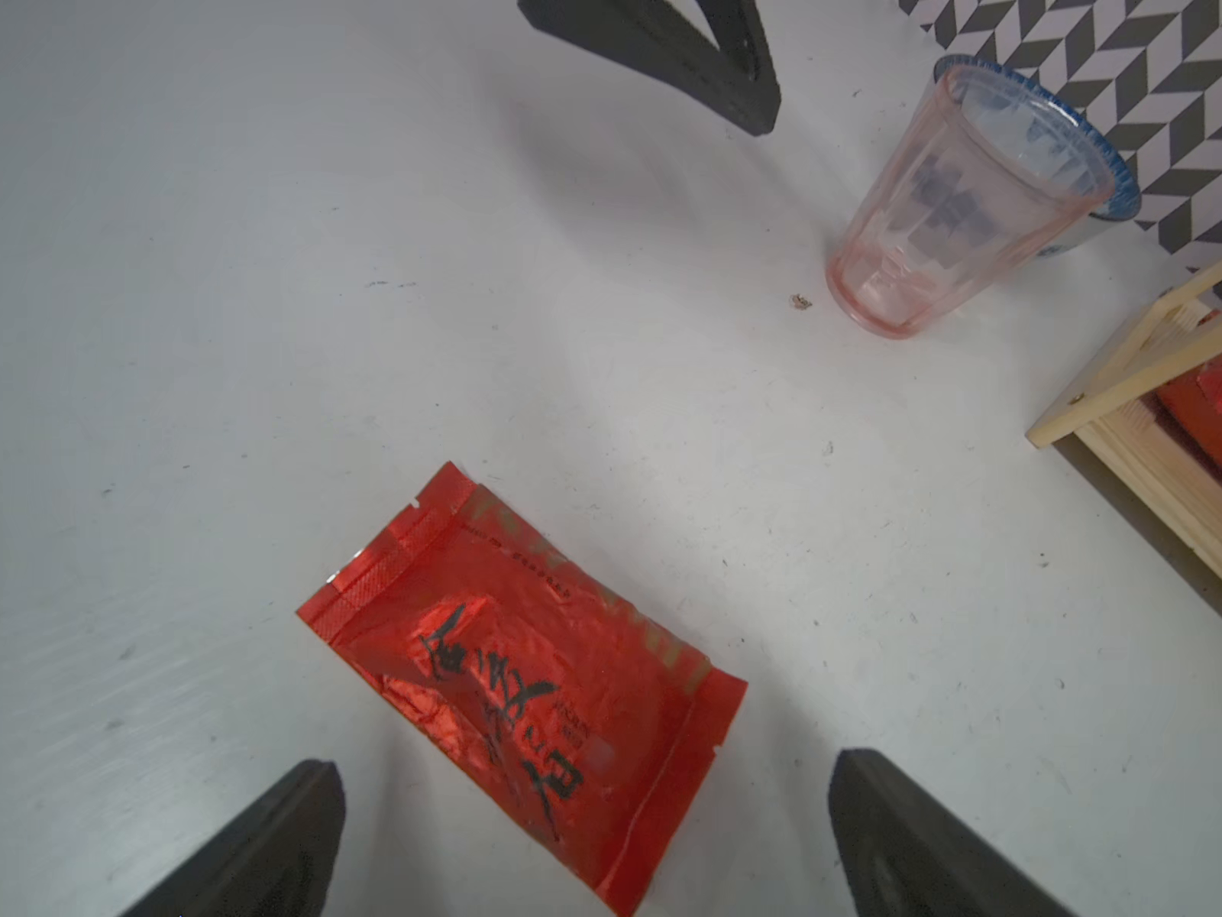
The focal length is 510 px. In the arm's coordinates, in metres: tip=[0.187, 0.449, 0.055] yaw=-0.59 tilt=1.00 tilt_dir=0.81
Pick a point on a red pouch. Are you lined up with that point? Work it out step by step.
Red pouch: pixel (580, 711)
Going straight down, the gripper lands at: (519, 773)
Gap right in the picture ≈ 0.015 m
Gap up in the picture ≈ 0.012 m
Picture right, in the arm's axes = (cos(yaw), sin(yaw)) = (cos(-0.59), sin(-0.59)) = (0.831, -0.556)
Picture up, in the arm's axes = (-sin(yaw), cos(yaw)) = (0.556, 0.831)
Move = gap right · picture right + gap up · picture up = 0.015 · (0.831, -0.556) + 0.012 · (0.556, 0.831) = (0.019, 0.002) m
Target = tip + move = (0.187, 0.449) + (0.019, 0.002) = (0.206, 0.451) m
Distance to move = √(0.019² + 0.002²) = 0.019 m
Lined up (within 0.02 m)? 0.019 < 0.02, so yes
